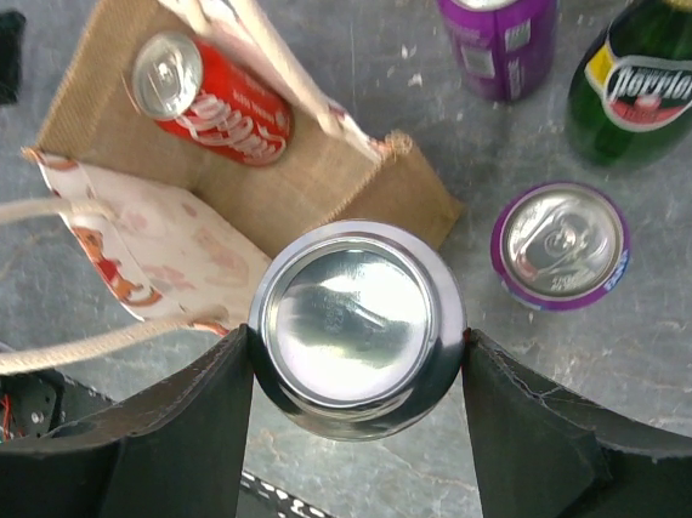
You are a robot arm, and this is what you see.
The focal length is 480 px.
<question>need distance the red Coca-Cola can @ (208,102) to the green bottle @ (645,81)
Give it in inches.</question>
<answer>approx. 9.5 inches</answer>
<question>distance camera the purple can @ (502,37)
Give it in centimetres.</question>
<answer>approx. 24.7 centimetres</answer>
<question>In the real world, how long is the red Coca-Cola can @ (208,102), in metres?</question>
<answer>approx. 0.120 metres</answer>
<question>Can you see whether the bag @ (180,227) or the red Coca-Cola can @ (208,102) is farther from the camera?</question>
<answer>the bag</answer>
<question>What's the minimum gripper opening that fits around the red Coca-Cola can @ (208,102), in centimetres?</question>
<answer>approx. 5.8 centimetres</answer>
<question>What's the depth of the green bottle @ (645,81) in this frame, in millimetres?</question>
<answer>approx. 195 millimetres</answer>
